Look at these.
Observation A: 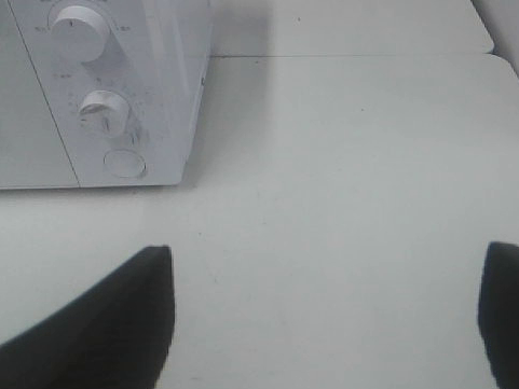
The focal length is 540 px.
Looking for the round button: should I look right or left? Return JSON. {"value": "left"}
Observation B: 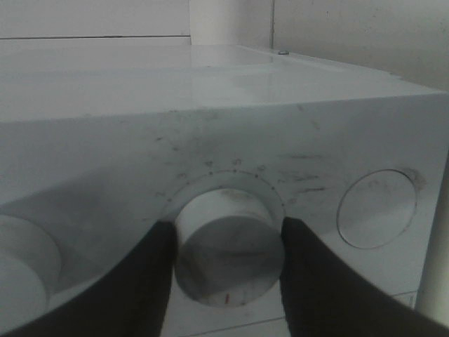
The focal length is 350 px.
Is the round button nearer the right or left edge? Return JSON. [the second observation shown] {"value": "right"}
